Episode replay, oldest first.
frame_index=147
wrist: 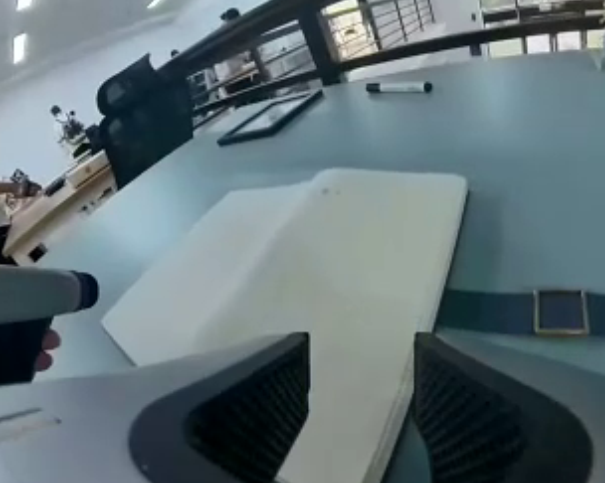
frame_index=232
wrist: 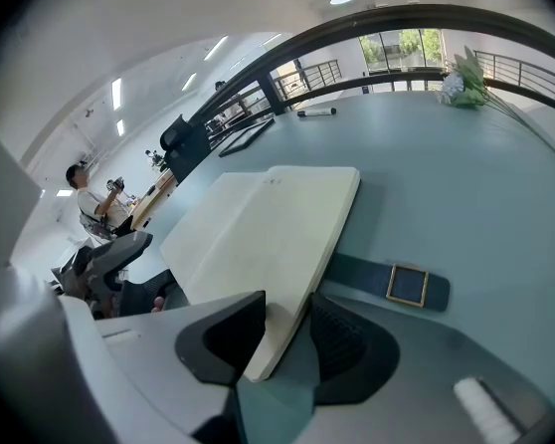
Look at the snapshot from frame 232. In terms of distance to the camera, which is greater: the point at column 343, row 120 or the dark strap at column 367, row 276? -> The point at column 343, row 120.
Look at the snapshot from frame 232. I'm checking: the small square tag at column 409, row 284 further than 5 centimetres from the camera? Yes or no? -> Yes.
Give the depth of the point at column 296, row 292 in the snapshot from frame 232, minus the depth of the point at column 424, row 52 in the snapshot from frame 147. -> -44.9 centimetres.
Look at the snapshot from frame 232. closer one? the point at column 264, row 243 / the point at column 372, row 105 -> The point at column 264, row 243.
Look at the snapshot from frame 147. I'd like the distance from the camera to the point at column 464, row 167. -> 21.9 centimetres.
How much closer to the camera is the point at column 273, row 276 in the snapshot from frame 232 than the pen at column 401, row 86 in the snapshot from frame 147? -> 30.0 centimetres.
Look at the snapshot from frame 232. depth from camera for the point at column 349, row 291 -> 9.4 centimetres.
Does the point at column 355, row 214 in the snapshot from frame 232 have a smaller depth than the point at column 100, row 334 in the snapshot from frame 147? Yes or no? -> Yes.
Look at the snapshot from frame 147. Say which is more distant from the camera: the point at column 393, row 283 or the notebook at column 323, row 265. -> The notebook at column 323, row 265.
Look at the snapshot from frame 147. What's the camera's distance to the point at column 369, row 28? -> 368.8 centimetres.
